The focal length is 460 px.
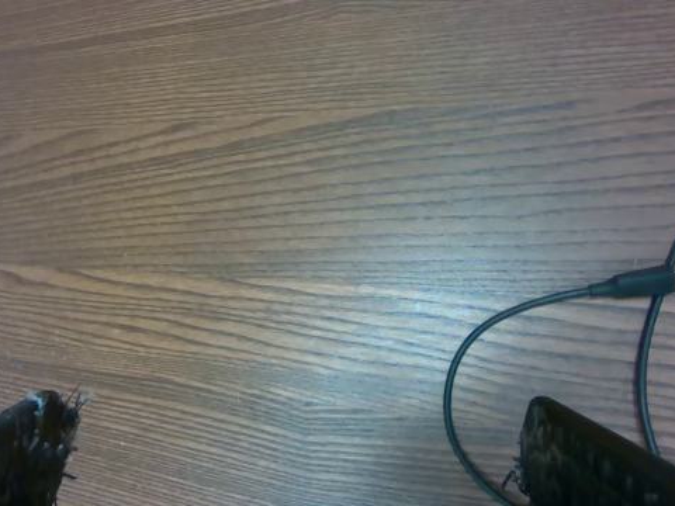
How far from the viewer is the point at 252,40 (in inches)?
13.78

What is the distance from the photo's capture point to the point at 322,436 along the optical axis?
0.271 meters

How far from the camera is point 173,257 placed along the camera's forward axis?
0.321m

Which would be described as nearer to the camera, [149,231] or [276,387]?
[276,387]

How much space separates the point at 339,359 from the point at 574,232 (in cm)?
15.3

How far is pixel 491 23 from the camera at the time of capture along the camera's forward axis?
308 mm

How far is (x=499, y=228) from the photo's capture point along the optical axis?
276mm

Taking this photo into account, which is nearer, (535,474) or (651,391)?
(535,474)

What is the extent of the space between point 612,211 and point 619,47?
0.104 m

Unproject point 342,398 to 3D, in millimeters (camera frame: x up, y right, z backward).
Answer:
(-87, 2, -273)

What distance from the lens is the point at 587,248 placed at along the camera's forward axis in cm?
26.4

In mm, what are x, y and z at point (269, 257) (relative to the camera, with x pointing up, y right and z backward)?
(-3, -46, -304)

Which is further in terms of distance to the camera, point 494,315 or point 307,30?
point 307,30

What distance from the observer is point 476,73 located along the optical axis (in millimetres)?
302

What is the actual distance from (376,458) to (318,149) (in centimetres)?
19.9

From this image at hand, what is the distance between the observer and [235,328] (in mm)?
298

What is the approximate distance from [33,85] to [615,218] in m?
0.475
